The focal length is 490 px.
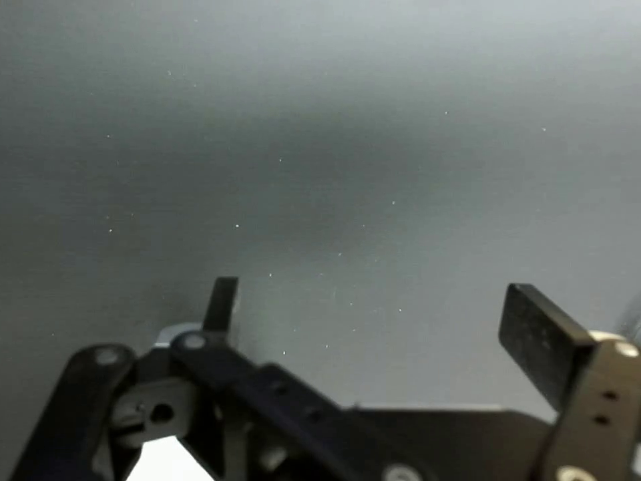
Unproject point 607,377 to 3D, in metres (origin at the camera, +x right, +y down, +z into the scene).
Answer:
(0.057, 0.027, 0.102)

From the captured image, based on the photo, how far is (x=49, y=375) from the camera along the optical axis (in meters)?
0.527

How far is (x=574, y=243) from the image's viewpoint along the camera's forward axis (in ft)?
1.593

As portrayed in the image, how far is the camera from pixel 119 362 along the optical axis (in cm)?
10.2

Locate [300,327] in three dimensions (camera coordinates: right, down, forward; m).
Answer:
(-0.022, 0.091, 0.512)

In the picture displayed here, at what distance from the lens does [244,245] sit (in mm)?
469

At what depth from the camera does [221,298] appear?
138mm

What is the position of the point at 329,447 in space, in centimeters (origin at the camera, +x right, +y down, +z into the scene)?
(0.1, 3.2, 7.5)

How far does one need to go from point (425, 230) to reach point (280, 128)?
167mm

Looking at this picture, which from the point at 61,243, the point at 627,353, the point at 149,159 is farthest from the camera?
the point at 61,243

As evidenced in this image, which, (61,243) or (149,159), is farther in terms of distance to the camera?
(61,243)

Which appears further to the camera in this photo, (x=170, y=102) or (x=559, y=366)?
(x=170, y=102)

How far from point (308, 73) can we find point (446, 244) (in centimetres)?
20.5

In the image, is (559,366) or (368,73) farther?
(368,73)

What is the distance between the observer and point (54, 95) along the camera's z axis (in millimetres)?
404

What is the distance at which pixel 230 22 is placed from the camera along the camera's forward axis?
38.8 centimetres

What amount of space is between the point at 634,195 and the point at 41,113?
53.3cm

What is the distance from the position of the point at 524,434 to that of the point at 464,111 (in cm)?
37.4

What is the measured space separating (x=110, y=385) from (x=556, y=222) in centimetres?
46.3

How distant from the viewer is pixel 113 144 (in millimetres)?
423

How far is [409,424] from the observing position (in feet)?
0.306

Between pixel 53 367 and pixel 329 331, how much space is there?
30.9cm

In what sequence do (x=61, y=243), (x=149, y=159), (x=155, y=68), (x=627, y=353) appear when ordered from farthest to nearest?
(x=61, y=243) > (x=149, y=159) > (x=155, y=68) > (x=627, y=353)
